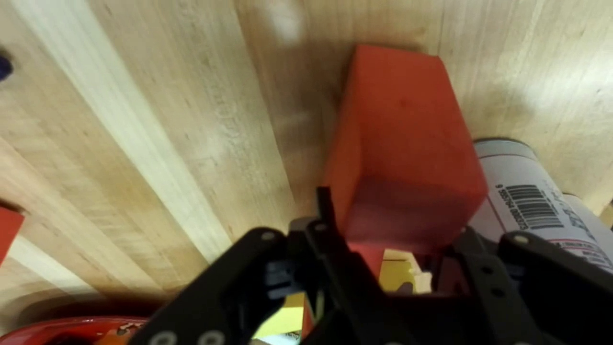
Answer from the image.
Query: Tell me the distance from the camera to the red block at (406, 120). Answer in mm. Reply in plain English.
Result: Around 111 millimeters.
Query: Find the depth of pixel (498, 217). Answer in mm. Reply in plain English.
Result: About 157 millimeters.
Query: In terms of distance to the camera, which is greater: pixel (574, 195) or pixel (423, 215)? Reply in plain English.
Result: It's pixel (574, 195).
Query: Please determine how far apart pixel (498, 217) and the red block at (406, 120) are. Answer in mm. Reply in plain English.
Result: It comes to 80 millimeters.
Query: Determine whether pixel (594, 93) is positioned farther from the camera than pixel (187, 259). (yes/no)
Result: no
